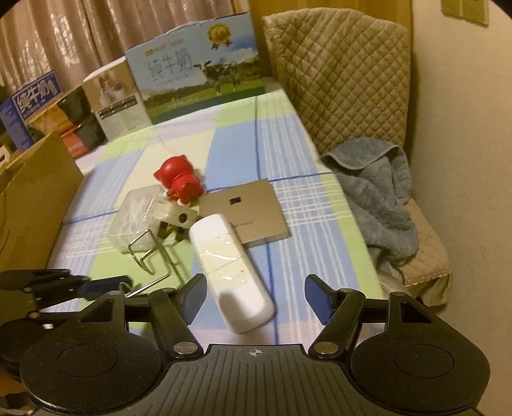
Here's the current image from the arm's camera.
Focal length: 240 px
Operator: How far does the camera sit from the cardboard box at pixel <203, 64>?
Robot: Seen from the camera, the cardboard box at pixel <203, 64> lies at a depth of 0.416 meters.
Operator: In the real world, how wide is the small red figurine?
Robot: The real-world width of the small red figurine is close to 0.040 meters.
Operator: Depth to the small red figurine, please.
Robot: The estimated depth of the small red figurine from the camera is 0.280 meters.
